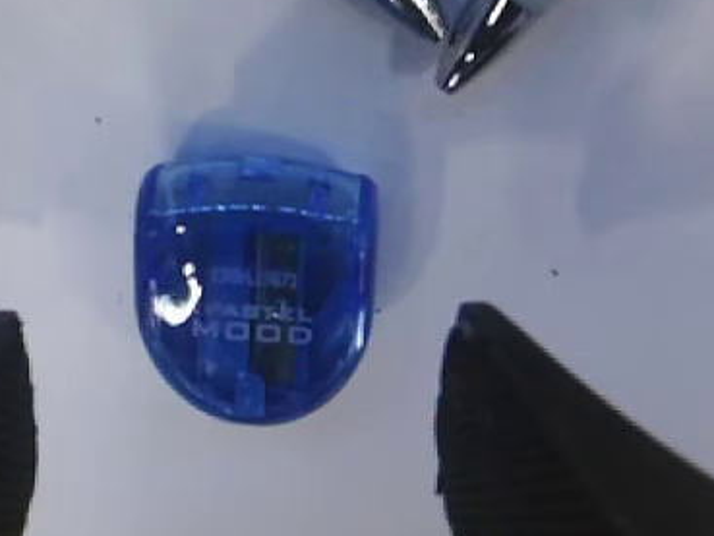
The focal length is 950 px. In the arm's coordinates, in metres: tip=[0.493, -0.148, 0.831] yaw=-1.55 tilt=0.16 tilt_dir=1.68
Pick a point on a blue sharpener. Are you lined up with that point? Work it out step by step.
Blue sharpener: pixel (256, 287)
Where the gripper would land: (247, 253)
Error right in the image ≈ 0.002 m
Error up in the image ≈ -0.005 m
Image right, in the arm's axes = (cos(yaw), sin(yaw)) = (cos(-1.55), sin(-1.55)) = (0.021, -1.000)
Image up, in the arm's axes = (-sin(yaw), cos(yaw)) = (1.000, 0.021)
Move = error right × image right + error up × image up = 0.002 × (0.021, -1.000) + (-0.005) × (1.000, 0.021) = (-0.005, -0.002) m
Goal = tip + move = (0.493, -0.148) + (-0.005, -0.002) = (0.488, -0.150) m
Distance to move = √((-0.005)² + (-0.002)²) = 0.005 m
Lined up (within 0.02 m)? 0.005 < 0.02, so yes
